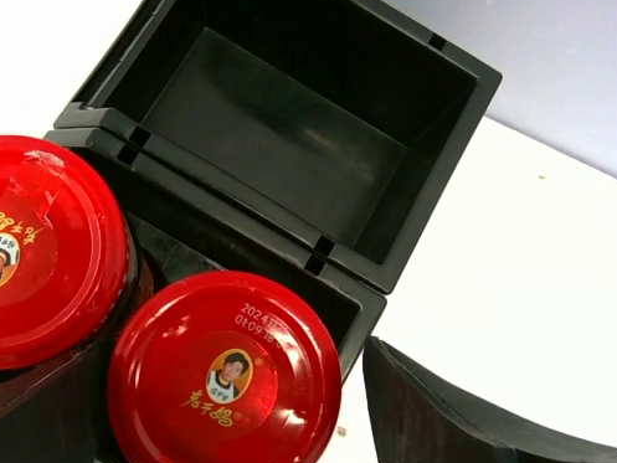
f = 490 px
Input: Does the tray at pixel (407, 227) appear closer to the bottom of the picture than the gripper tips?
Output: No.
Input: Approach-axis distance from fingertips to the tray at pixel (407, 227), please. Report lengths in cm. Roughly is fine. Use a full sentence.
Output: Looking down the gripper's axis, the fingertips are behind the tray at pixel (407, 227) by 8 cm.
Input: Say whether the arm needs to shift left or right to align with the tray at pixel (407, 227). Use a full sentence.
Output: With respect to the fingers, the tray at pixel (407, 227) is located on the right.
